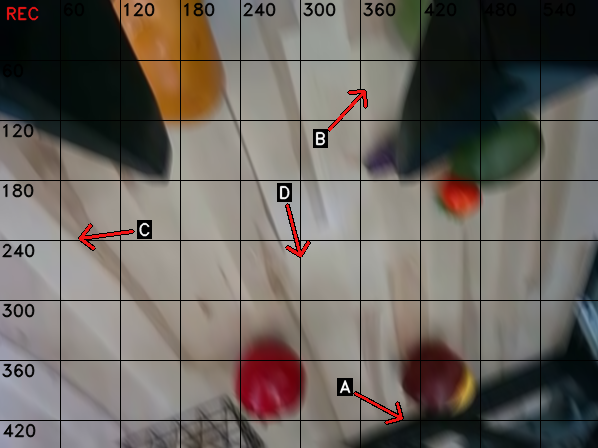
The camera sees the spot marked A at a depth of 23 inches.
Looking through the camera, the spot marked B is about 11 inches away.
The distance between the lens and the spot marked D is 14 inches.
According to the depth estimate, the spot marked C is 12 inches from the camera.
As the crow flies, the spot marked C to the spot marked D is 7 inches.
